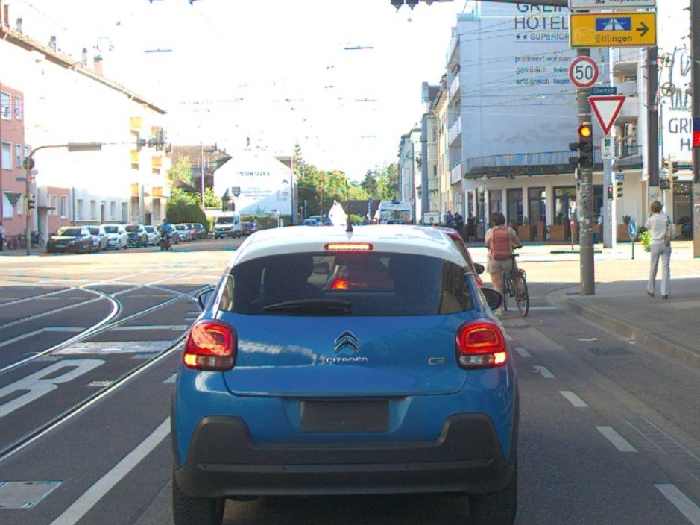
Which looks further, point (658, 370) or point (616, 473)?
point (658, 370)

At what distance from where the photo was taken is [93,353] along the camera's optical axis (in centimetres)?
1415

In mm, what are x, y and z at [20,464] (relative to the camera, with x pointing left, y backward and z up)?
(2086, -8003, -1227)

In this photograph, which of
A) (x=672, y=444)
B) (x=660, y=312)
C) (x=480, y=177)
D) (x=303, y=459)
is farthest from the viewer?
(x=480, y=177)

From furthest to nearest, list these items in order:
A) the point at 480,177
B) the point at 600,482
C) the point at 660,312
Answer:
the point at 480,177, the point at 660,312, the point at 600,482

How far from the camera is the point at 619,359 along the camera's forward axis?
13.2 meters

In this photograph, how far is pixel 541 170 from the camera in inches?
2601

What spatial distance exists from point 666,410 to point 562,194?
60562 millimetres

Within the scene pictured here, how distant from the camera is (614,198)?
218 ft

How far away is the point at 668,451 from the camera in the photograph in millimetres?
7983

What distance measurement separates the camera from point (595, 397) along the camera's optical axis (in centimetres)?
1047

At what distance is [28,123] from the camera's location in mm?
76829

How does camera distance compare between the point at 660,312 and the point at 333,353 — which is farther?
the point at 660,312

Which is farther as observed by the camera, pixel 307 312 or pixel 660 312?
pixel 660 312

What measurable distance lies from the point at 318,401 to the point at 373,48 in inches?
2448

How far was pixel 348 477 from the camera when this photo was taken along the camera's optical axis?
5.49 metres

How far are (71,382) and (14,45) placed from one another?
66.1 m

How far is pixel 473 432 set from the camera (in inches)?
220

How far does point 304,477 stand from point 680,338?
29.9 ft

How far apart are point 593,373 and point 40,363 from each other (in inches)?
231

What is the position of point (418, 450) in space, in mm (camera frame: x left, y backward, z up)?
(-312, -5484, -808)

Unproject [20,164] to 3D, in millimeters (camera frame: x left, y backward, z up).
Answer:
(19879, -75494, 5722)

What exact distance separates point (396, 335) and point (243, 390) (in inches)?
28.8
